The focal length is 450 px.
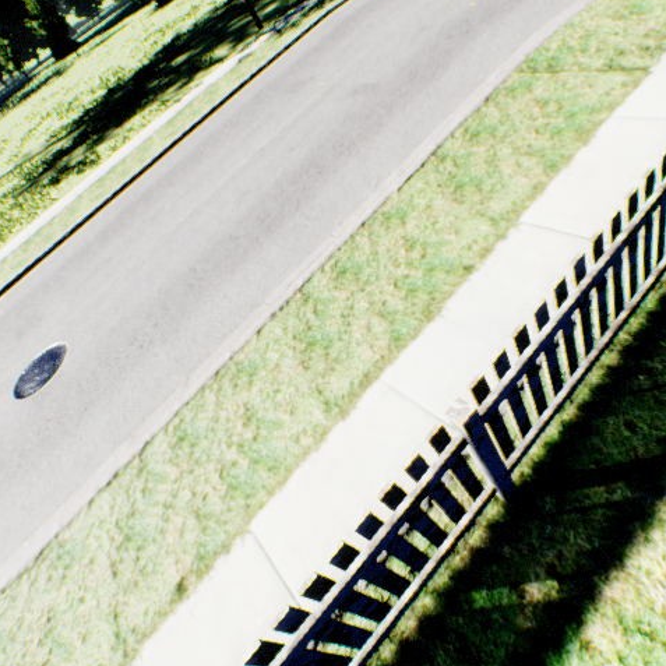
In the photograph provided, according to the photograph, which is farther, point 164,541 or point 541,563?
point 164,541

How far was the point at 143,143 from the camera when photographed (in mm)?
13947

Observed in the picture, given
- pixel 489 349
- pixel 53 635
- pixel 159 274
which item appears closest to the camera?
pixel 489 349

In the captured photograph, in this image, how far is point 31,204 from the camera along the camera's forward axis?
1588 cm

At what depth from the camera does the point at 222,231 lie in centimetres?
799

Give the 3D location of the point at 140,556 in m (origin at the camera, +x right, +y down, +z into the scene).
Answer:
(-1.83, 2.13, 4.35)

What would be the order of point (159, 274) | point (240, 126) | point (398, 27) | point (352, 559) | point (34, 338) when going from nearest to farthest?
point (352, 559)
point (159, 274)
point (34, 338)
point (398, 27)
point (240, 126)

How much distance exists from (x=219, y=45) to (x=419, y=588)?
20.9 m

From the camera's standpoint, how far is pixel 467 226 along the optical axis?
495 cm

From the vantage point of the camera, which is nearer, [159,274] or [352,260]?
[352,260]

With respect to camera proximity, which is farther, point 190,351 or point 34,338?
point 34,338

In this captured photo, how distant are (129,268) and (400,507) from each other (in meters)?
8.10

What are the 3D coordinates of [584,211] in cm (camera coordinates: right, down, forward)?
(249, -120, 430)

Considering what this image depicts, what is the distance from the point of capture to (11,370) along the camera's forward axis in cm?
856

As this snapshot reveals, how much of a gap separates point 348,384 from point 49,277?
31.1 ft

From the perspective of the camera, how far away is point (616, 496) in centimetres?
287

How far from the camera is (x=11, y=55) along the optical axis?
53788 mm

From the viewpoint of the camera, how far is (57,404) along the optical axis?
23.1 feet

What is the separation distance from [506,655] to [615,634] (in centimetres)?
64

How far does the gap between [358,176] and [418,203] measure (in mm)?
1691

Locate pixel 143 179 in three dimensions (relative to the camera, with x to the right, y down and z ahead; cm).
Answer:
(-499, -406, 1210)

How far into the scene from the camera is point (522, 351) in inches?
101

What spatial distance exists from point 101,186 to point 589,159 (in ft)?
42.0
